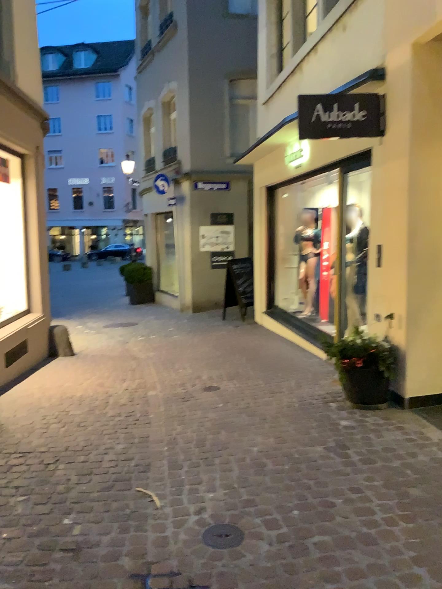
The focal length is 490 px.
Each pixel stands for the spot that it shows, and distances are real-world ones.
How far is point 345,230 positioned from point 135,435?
2850 millimetres

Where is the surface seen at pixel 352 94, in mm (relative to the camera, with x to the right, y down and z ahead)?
(1154, -1692, 4266)

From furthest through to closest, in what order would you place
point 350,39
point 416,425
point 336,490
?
point 350,39, point 416,425, point 336,490

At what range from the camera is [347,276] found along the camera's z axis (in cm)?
499

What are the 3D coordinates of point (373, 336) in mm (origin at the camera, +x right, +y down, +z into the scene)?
(1408, 441, 4500)

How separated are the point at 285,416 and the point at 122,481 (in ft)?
5.00

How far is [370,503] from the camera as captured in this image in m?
2.53

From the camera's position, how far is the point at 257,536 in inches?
90.0

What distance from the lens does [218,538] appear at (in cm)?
228

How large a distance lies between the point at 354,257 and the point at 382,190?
808 millimetres

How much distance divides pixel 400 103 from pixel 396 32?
1.81ft

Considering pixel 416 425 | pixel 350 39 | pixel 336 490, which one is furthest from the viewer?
pixel 350 39

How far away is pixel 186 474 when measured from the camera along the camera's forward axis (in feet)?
9.70

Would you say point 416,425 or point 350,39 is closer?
point 416,425

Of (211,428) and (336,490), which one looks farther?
(211,428)

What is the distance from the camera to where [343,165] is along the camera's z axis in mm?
4801

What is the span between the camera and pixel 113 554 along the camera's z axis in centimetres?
218

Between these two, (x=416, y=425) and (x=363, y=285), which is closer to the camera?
(x=416, y=425)

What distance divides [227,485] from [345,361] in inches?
67.1

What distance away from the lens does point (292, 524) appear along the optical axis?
237 centimetres

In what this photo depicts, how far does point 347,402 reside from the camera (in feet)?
13.5

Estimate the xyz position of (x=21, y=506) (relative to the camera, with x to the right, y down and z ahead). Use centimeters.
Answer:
(-105, 116, 259)

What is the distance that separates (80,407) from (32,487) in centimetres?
152
